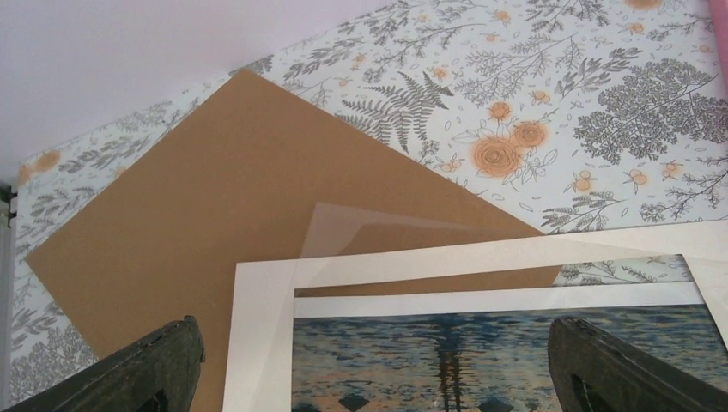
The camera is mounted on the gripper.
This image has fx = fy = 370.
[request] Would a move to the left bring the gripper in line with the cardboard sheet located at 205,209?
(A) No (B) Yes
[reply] B
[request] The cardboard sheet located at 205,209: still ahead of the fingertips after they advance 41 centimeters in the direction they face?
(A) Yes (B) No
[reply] B
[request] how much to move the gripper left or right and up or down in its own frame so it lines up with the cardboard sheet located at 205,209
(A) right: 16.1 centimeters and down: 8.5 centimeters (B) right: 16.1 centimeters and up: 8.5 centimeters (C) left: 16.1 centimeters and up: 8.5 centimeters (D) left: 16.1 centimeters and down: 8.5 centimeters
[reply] D
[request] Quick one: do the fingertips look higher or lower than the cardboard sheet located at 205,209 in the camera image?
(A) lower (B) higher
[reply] A
